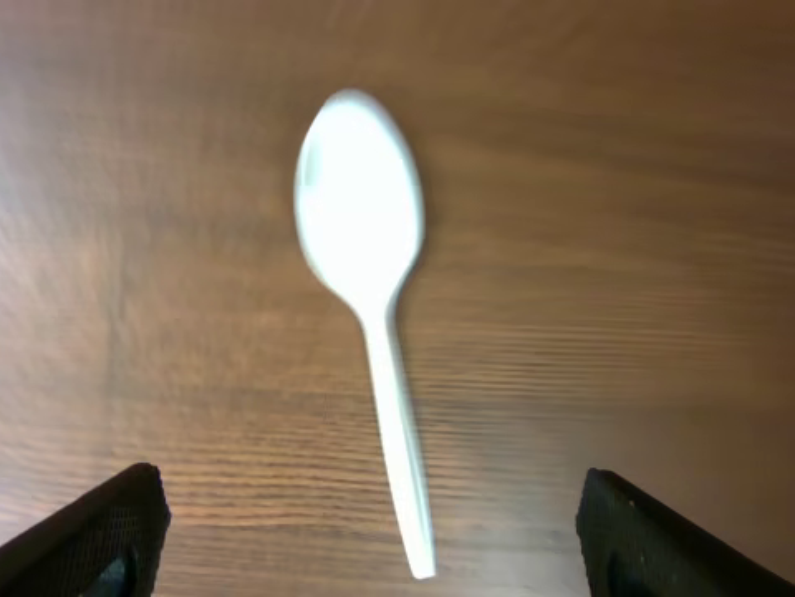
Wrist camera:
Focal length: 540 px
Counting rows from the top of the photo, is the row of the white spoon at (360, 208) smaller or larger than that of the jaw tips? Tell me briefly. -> The row number is smaller for the white spoon at (360, 208).
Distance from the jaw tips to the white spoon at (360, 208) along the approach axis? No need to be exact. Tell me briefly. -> Approx. 10 cm.
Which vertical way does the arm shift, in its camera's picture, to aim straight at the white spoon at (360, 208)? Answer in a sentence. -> The gripper should go up.
